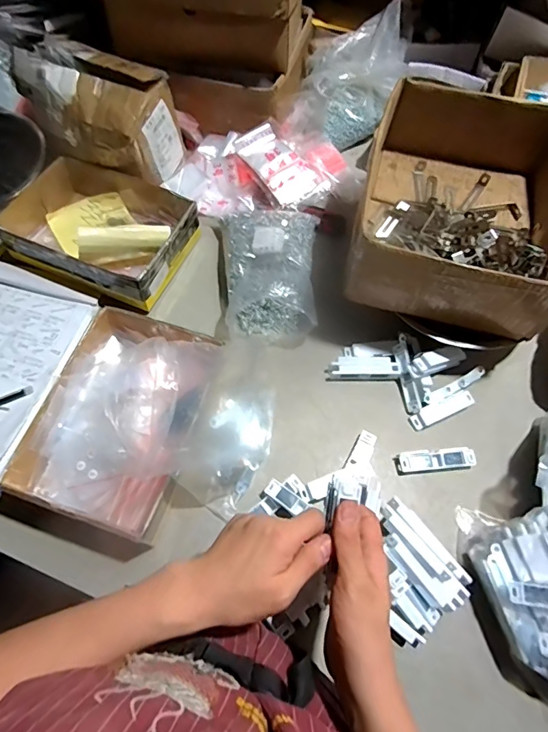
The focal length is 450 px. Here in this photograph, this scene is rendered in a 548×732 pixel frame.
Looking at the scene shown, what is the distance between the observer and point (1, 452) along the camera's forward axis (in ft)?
1.791

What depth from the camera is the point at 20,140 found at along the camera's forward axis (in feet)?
2.378

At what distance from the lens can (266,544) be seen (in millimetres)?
389

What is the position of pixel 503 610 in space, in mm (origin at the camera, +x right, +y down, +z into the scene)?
(235, 250, 486)

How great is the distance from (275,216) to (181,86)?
321 mm

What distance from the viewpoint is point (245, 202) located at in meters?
0.728

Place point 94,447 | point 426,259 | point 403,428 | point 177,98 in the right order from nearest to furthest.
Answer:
point 426,259
point 94,447
point 403,428
point 177,98

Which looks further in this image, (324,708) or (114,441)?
(114,441)

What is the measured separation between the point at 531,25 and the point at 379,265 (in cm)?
57.4

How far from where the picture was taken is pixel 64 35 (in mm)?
700

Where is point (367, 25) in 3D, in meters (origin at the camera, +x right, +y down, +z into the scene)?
(0.164, -0.595, 0.762)

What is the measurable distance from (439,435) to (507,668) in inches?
9.77

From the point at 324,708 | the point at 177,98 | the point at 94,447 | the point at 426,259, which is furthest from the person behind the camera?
the point at 177,98

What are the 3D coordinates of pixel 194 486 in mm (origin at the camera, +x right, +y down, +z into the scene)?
(-95, 143, 543)

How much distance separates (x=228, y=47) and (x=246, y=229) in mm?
294

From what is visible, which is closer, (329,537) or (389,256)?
(329,537)

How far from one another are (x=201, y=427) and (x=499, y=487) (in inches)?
14.79

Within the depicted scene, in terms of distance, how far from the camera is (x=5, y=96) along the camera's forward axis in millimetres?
720

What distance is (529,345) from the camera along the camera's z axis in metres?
0.648

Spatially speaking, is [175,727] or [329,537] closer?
[175,727]

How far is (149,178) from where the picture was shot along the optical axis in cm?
71.1

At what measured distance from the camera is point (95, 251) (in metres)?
0.606

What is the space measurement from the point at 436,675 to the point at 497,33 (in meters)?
0.951
